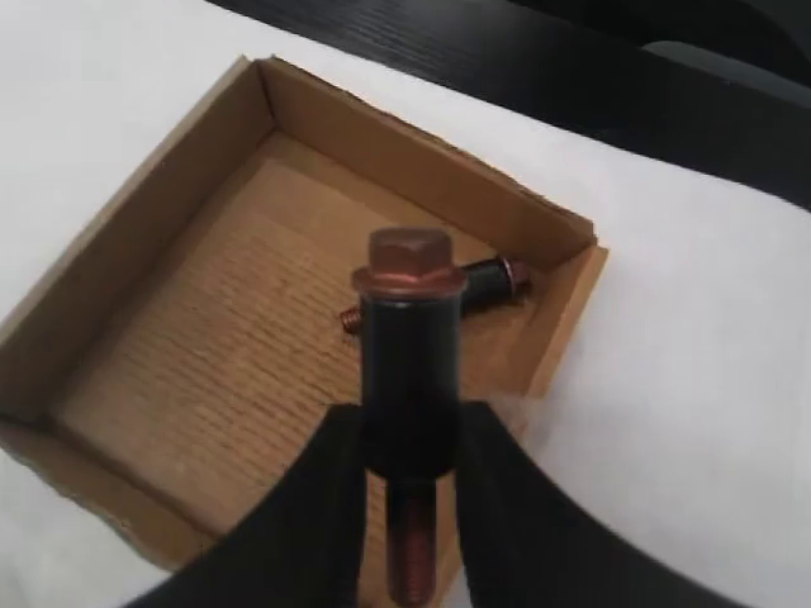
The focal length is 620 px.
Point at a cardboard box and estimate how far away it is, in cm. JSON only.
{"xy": [179, 355], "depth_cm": 23.3}
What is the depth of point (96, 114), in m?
0.272
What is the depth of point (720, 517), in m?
0.230
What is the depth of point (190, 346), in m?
0.235
